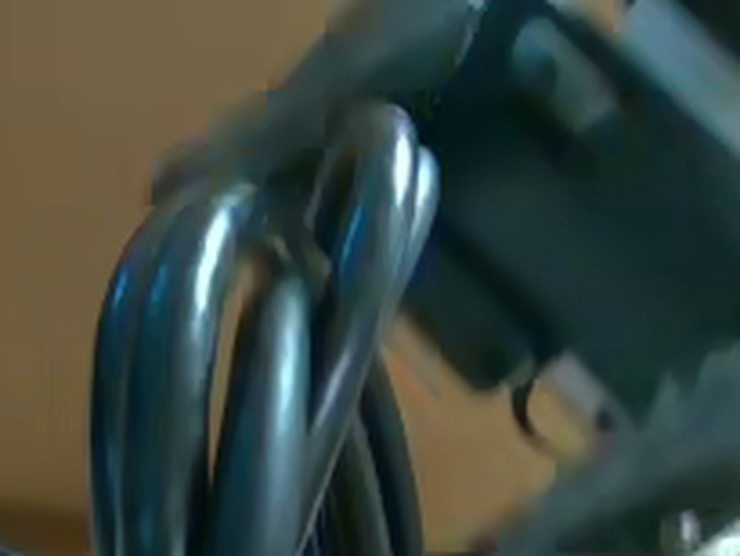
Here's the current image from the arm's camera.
Prompt: Which one is deeper in the image, the spot at pixel (720, 503) or the spot at pixel (301, 435)?
Response: The spot at pixel (720, 503)

Prompt: Range to the spot at pixel (637, 489) in centimeters?
Response: 19.7 cm

Prompt: i need the depth for the spot at pixel (694, 160)
(Unit: centimeters)
Response: 22.0 cm

